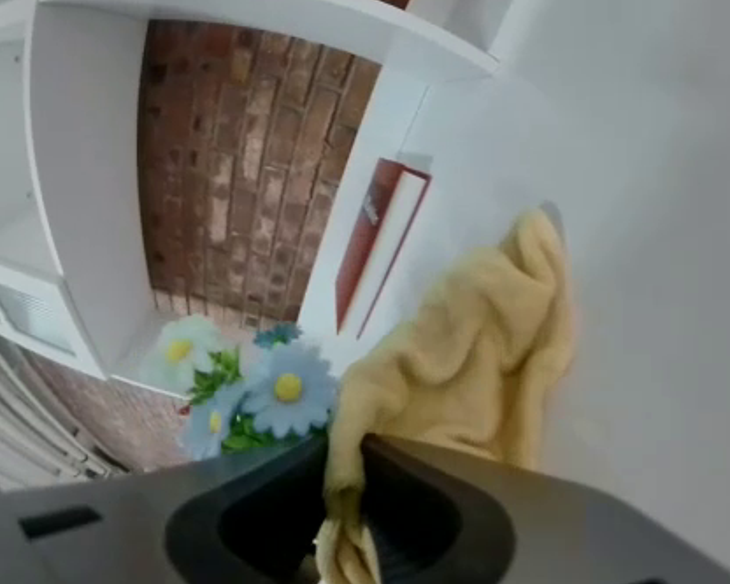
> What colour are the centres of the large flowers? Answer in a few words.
Yellow
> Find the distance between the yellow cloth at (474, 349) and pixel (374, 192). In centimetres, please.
Somewhere around 32.6 centimeters.
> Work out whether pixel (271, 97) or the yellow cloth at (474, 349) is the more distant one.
Pixel (271, 97), by depth.
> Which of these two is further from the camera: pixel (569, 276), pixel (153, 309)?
Probably pixel (153, 309).
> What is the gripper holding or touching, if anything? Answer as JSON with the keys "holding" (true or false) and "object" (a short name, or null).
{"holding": true, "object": "yellow cloth"}
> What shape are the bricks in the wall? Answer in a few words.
Rectangular
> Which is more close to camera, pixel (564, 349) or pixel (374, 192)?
Pixel (564, 349) is nearer the lens.
